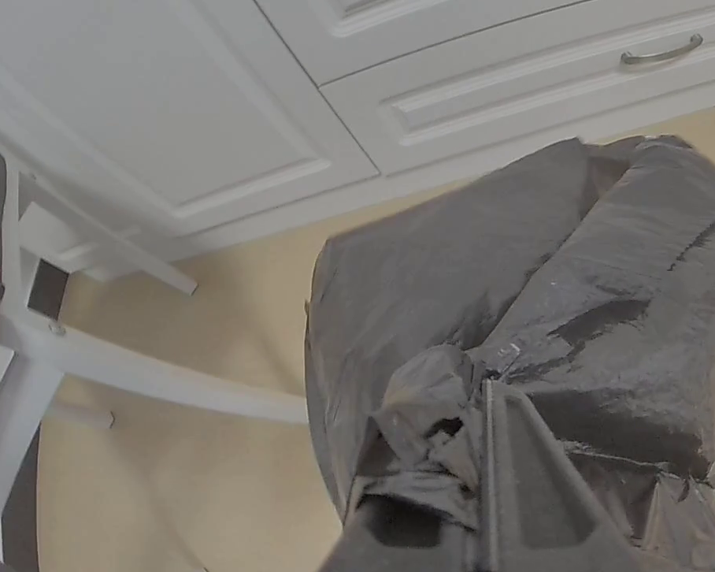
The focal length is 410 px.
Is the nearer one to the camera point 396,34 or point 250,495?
point 396,34

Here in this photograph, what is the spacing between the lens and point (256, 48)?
0.371m

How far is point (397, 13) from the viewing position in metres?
0.327

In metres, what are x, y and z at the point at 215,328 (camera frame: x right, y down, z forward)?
(-0.250, 0.080, 0.743)

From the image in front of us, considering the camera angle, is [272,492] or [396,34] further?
[272,492]

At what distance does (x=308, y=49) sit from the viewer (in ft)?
1.214

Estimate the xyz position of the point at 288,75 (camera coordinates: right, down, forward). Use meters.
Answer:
(-0.083, -0.217, 0.404)

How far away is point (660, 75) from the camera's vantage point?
36.4 centimetres

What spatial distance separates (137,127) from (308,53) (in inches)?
10.08

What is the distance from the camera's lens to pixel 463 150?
518 mm

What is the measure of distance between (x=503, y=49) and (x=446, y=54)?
0.206 ft

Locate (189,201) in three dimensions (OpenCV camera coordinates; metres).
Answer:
(-0.268, -0.121, 0.634)

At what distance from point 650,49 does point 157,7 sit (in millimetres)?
536

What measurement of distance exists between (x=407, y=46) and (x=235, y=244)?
521 mm

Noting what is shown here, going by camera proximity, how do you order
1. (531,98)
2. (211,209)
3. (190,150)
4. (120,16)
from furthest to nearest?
1. (211,209)
2. (190,150)
3. (531,98)
4. (120,16)

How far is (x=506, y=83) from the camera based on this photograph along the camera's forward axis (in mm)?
400

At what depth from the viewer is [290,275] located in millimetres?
698

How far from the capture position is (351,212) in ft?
2.205

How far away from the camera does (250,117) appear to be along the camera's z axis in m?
0.463

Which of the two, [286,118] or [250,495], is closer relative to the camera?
[286,118]

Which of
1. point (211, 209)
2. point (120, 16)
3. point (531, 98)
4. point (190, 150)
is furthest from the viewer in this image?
point (211, 209)

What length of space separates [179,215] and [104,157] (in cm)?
16.2

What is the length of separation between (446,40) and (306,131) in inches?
8.18
